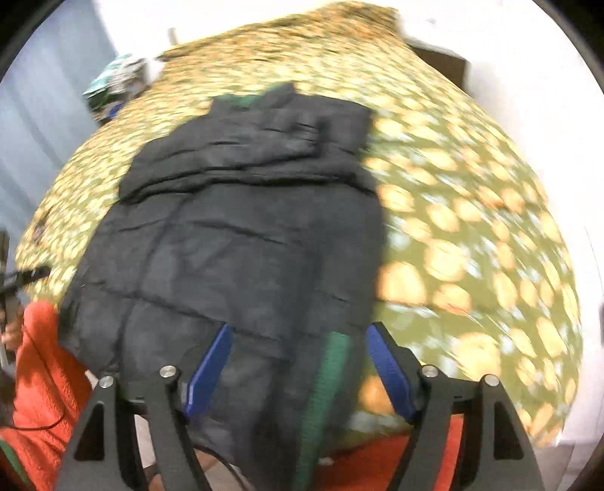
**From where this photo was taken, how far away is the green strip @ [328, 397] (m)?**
Depth: 0.16 m.

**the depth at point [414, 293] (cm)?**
Its depth is about 21 cm.

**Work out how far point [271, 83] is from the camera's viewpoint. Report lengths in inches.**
21 in from the camera.

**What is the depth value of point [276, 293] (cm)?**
It's 21 cm away.

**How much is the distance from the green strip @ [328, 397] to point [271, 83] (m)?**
I get 0.75 m.

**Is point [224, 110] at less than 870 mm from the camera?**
yes

